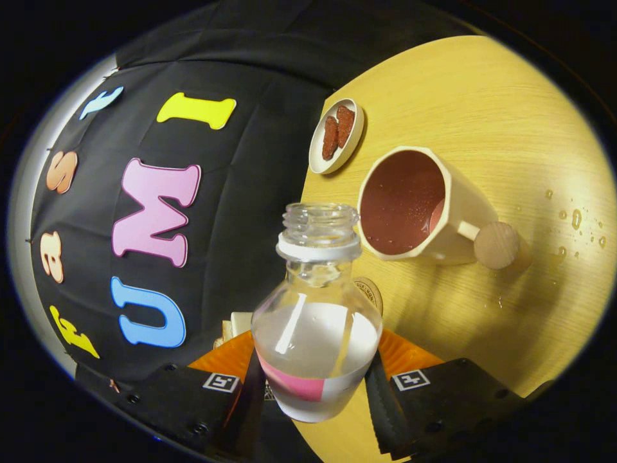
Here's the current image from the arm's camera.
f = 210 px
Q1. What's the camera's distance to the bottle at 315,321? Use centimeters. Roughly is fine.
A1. Approximately 8 centimeters

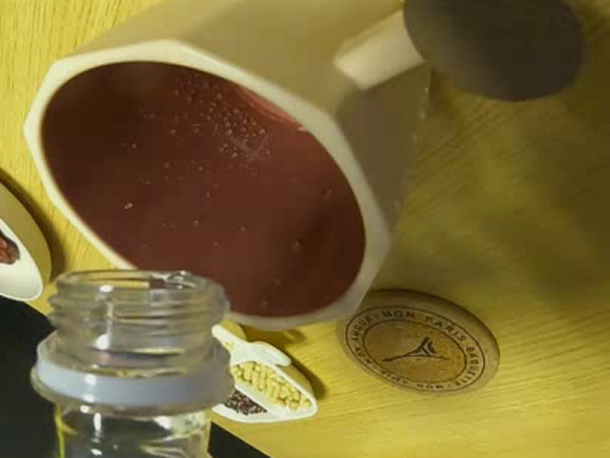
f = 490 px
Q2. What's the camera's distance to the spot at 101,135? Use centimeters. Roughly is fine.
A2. Approximately 14 centimeters

